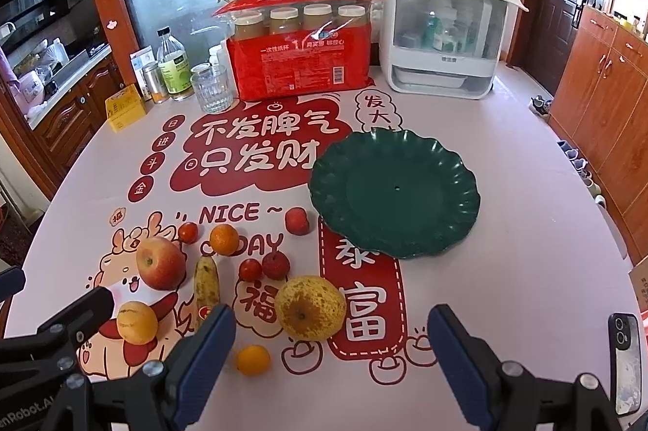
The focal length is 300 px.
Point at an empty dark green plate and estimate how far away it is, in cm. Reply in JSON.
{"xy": [395, 191], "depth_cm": 41.0}
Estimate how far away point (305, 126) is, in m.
0.52
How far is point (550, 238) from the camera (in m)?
0.36
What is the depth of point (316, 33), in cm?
47.5
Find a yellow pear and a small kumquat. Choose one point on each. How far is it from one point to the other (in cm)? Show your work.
Yellow pear: at (312, 306), depth ≈ 27.0 cm
Small kumquat: at (253, 359), depth ≈ 26.8 cm
Offset across the image ≈ 8.3 cm
Depth offset = 27.0 - 26.8 = 0.2 cm
Straight-line distance = √(offset across the image² + depth offset²) = √(8.3² + 0.2²) = 8.3 cm
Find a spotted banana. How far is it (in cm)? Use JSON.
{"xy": [207, 284], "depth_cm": 30.5}
